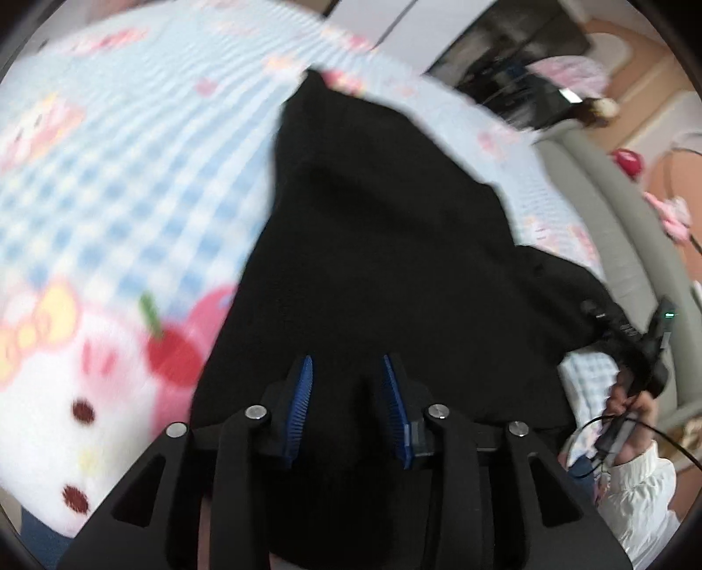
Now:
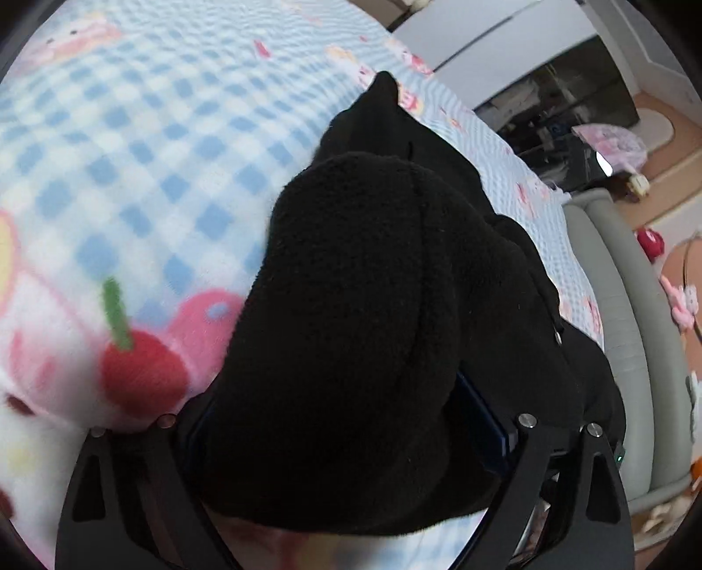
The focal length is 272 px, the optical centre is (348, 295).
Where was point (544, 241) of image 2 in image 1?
[518, 181]
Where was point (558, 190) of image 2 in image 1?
[528, 128]
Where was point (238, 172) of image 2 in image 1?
[218, 205]
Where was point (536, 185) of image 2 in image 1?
[502, 130]
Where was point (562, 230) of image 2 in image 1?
[537, 167]
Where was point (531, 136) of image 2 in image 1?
[489, 83]
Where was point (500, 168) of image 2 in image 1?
[462, 121]
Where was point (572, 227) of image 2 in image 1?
[549, 162]
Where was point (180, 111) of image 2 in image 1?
[158, 169]
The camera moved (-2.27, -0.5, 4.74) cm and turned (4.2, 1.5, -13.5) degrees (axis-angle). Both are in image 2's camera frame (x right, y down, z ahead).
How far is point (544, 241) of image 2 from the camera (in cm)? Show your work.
In image 1: (518, 181)
Lens distortion: too large to triangulate
Depth by eye ≈ 69.0 cm
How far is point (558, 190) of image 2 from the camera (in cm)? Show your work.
In image 1: (528, 128)
Lens distortion: too large to triangulate
Depth by eye ≈ 112.1 cm
